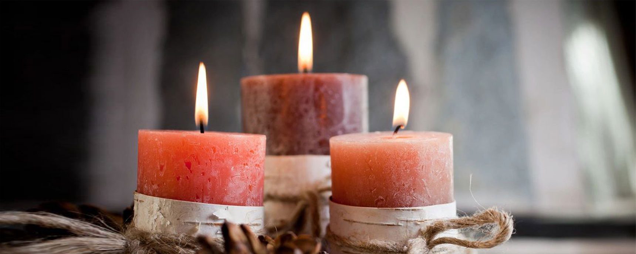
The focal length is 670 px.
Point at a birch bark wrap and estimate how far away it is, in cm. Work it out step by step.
Position in the image: (191, 216)
Endpoints: (135, 213), (263, 219)
Size in pixels = √((263 - 135)² + (219 - 213)²) = 128 px
True size ≈ 6.6 cm
Distance from the camera = focal length · true size / size in pixels = 670 · 6.6 / 128 = 34.5 cm
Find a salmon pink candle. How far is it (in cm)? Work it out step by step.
Position in the image: (199, 177)
Endpoints: (135, 195), (264, 158)
Size in pixels = √((264 - 135)² + (195 - 158)²) = 134 px
True size ≈ 7.0 cm
Distance from the camera = focal length · true size / size in pixels = 670 · 7.0 / 134 = 35.0 cm
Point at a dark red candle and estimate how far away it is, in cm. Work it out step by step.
Position in the image: (303, 110)
Endpoints: (242, 113), (367, 106)
Size in pixels = √((367 - 242)² + (113 - 106)²) = 125 px
True size ≈ 8.1 cm
Distance from the camera = focal length · true size / size in pixels = 670 · 8.1 / 125 = 43.4 cm
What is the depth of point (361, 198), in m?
0.363
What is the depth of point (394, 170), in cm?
35.6
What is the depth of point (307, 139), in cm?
43.5
